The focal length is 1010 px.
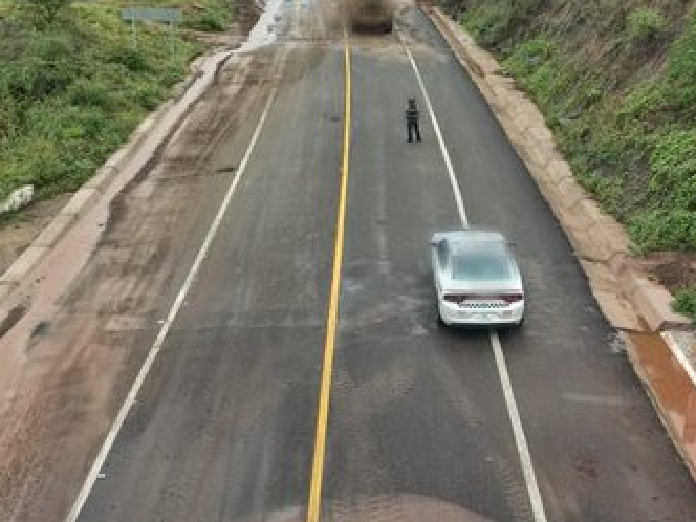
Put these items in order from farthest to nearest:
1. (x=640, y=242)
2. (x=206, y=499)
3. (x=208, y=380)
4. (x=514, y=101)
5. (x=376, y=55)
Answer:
(x=376, y=55)
(x=514, y=101)
(x=640, y=242)
(x=208, y=380)
(x=206, y=499)

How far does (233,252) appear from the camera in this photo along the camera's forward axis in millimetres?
19862

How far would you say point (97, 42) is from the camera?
3486 cm

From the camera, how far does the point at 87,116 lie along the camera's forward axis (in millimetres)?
28332

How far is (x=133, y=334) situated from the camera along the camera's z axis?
1629cm

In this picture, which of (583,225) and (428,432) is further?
(583,225)

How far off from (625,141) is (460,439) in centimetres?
1307

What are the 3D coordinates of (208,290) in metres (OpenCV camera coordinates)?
(-2.44, 0.51, 18.04)

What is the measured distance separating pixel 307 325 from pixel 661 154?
9.53 meters

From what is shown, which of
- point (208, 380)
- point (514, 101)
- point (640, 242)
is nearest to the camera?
point (208, 380)

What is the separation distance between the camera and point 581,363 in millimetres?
14972

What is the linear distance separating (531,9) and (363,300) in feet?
83.3

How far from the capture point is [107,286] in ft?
60.6

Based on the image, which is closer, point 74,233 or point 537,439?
point 537,439

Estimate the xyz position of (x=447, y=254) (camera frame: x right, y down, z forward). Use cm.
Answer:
(166, -11, 1670)

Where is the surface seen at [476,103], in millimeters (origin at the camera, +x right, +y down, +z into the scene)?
(4202, -5119, 32566)

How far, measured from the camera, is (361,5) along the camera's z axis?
5202 centimetres

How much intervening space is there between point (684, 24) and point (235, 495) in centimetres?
1934

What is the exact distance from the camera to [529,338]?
52.0 feet

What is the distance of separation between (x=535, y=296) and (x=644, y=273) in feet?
7.33

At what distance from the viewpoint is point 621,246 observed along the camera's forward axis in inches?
772

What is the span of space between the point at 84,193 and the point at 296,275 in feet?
24.9
